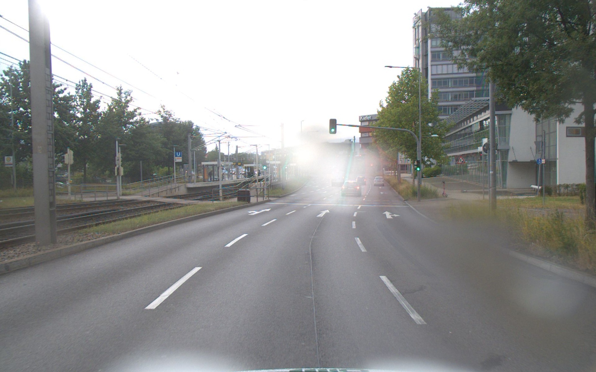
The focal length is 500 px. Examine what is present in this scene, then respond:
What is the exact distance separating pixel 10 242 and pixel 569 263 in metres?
12.5

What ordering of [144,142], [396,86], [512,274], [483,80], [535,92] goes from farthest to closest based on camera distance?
1. [144,142]
2. [396,86]
3. [483,80]
4. [535,92]
5. [512,274]

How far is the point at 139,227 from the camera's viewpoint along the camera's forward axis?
49.6 ft

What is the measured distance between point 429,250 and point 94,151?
56999 mm

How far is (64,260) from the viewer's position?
31.2ft

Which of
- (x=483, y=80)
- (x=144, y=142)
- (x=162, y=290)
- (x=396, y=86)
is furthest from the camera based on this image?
(x=144, y=142)

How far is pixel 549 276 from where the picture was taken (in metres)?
8.77

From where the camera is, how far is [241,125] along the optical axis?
57.5 meters

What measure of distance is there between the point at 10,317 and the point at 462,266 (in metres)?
7.58

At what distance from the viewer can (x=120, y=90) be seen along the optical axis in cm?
7382

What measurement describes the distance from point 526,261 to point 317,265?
4.48 m

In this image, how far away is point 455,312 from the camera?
6.14 meters

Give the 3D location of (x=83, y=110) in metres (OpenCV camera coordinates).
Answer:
(-26.36, -8.36, 60.31)

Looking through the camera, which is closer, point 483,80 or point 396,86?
point 483,80

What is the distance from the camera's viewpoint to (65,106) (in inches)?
2027

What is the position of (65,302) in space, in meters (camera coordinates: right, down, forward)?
(-3.04, 1.45, 6.41)

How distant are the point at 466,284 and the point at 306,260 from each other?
3263 mm

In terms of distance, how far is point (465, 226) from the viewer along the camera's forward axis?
1630 centimetres

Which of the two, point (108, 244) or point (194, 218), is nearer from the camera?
point (108, 244)

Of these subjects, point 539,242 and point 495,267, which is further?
point 539,242

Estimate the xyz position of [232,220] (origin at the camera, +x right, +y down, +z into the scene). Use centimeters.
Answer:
(-283, 142, 1995)

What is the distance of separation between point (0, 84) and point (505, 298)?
2164 inches

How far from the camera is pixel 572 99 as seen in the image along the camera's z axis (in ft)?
31.5
